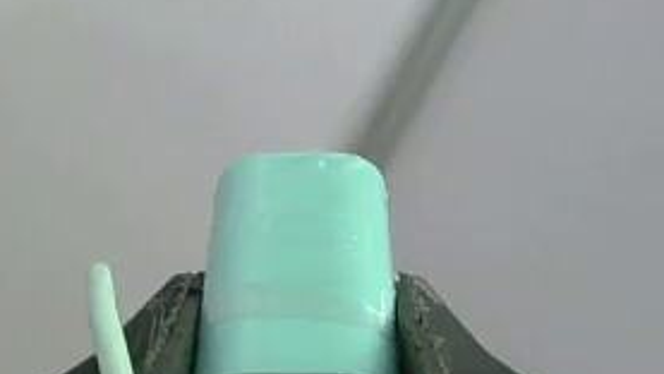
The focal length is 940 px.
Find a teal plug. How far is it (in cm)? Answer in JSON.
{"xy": [298, 312], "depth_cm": 12.0}
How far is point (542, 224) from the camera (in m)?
0.951
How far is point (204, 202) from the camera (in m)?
0.949
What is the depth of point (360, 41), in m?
0.968
